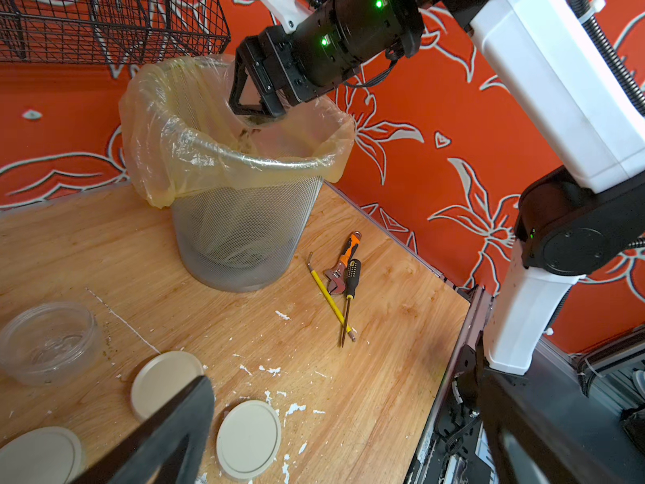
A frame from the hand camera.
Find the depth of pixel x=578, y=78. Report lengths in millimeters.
around 195 millimeters
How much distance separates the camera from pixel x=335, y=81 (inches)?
around 11.0 inches
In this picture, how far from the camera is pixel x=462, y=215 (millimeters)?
around 688 millimeters
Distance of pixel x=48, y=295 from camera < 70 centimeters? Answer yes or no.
yes
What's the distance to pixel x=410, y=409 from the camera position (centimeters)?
around 46.0 centimeters
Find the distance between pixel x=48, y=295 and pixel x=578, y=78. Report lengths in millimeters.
around 666 millimeters
